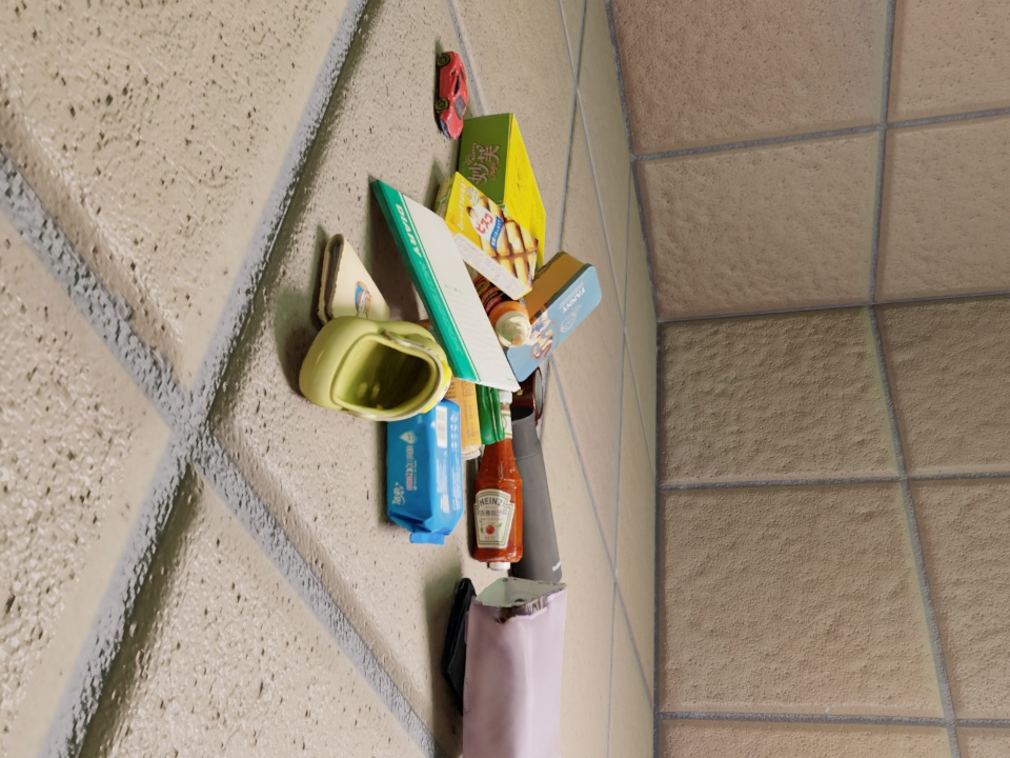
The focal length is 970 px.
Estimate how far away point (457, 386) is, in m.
0.967
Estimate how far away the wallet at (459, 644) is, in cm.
106.9
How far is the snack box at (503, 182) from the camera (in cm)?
126.6
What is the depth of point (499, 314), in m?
1.124
